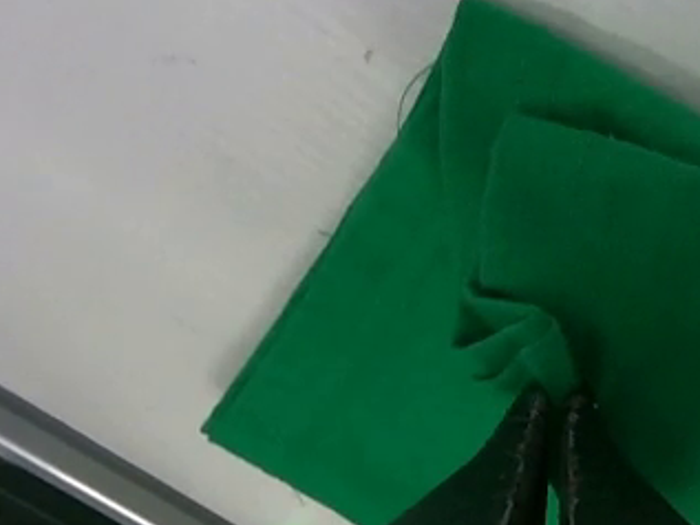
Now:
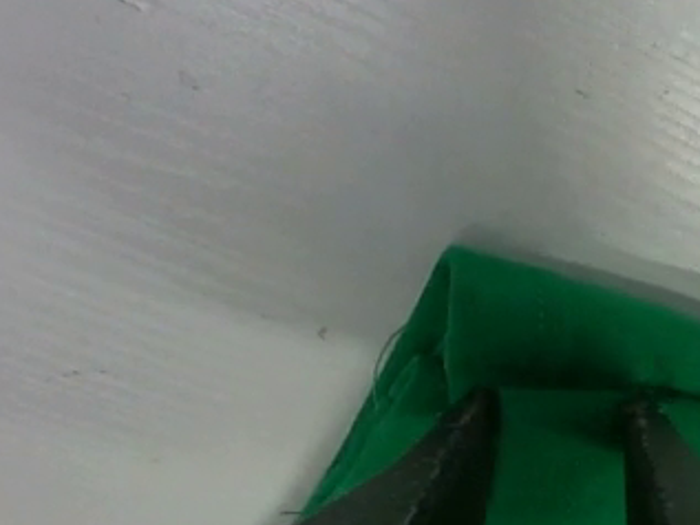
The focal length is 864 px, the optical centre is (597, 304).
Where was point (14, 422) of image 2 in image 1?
[129, 99]
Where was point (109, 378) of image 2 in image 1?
[200, 69]
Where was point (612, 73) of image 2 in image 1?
out of view
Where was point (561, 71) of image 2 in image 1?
out of view
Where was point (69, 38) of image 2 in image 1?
out of view
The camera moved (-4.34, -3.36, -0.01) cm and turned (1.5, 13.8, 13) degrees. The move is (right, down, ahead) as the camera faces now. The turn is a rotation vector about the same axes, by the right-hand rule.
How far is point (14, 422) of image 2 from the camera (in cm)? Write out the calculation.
In image 1: (129, 99)
Lens distortion: too large to triangulate
Depth ≈ 15.8 cm
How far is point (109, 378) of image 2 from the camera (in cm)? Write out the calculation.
In image 1: (200, 69)
Lens distortion: small
Without the rotation = (200, 69) rotated by (-1.5, -13.8, -13) degrees = (-135, 192)
Disparity in x = -135 − 109 = -244 px
Pixels from centre = -135 − 597 = -732 px
Depth = (focal length × move right − pixels from centre × move ahead) / disparity = (864 × (-4.34) − (-732) × (-0.01)) / (-244) = (-3749.76 − 7.32) / (-244) = -3757.08 / (-244) = 15.4 cm
